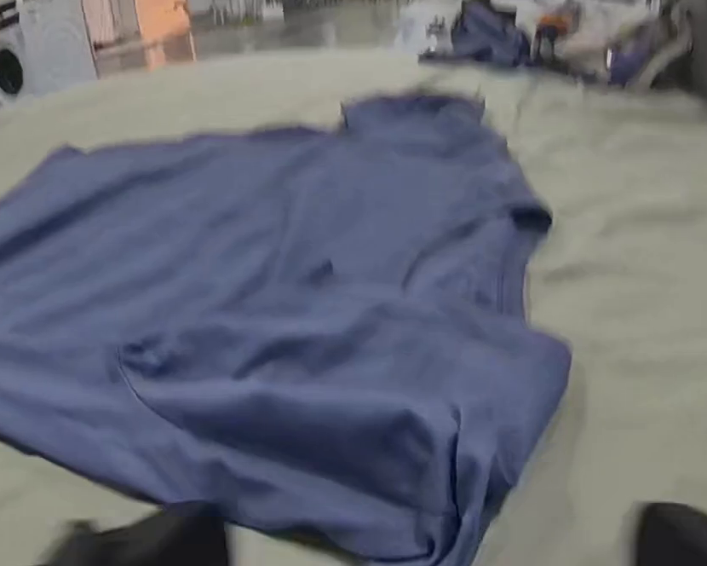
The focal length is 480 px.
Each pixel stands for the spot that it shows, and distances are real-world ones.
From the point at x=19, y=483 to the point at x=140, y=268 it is 19 centimeters.
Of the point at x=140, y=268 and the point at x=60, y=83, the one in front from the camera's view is the point at x=140, y=268.
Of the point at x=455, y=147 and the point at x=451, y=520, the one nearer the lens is the point at x=451, y=520.
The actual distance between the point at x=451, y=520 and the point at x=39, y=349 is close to 28 centimeters.
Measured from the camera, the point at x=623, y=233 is 32 centimeters away.
